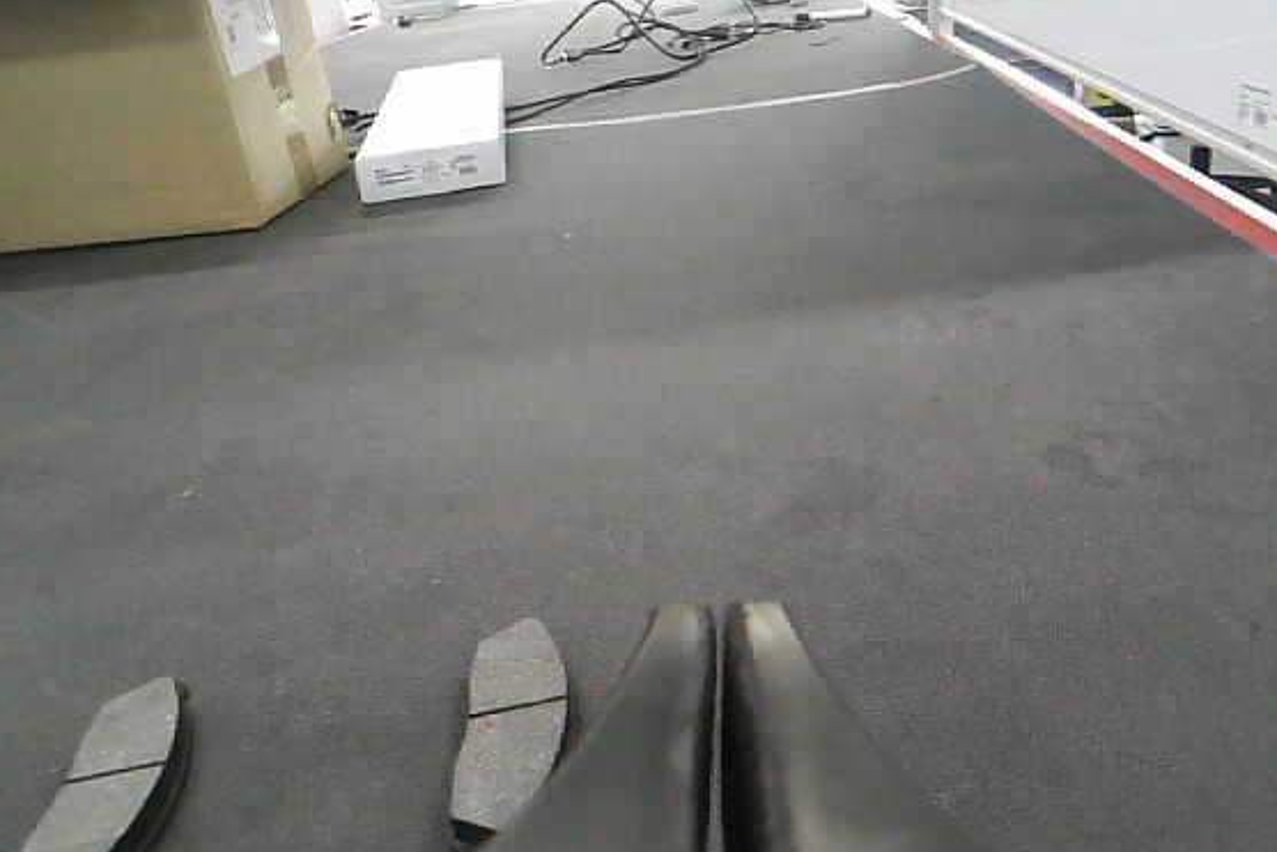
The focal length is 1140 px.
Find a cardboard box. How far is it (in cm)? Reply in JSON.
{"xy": [152, 83], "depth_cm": 101.5}
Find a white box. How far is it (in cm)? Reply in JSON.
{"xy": [432, 141], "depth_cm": 112.5}
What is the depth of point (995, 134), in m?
1.078
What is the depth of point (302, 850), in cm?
35.0
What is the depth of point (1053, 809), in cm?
33.2
